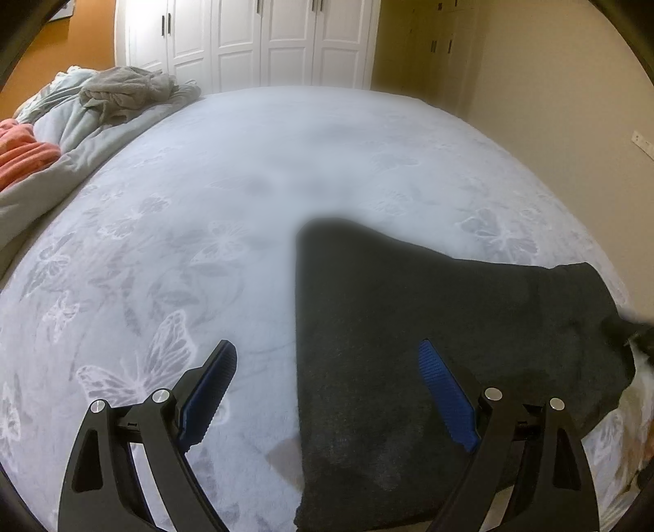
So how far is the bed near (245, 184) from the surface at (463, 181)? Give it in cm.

Looks like 35.5 centimetres.

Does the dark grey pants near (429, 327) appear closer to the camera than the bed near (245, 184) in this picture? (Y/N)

Y

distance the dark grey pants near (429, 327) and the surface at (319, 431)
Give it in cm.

approx 10.3 centimetres

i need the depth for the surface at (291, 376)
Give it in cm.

That's 15.2 centimetres.

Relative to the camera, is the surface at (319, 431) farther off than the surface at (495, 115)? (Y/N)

N

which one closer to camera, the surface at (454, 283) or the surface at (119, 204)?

The surface at (454, 283) is closest.

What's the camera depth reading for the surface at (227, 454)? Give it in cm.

11.3 centimetres.

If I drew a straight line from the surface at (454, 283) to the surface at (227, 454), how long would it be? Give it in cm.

Close to 21.3 centimetres.

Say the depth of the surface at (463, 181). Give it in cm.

It's 37.5 centimetres away.

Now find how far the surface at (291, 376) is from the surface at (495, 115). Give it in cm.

Somewhere around 266.0 centimetres.

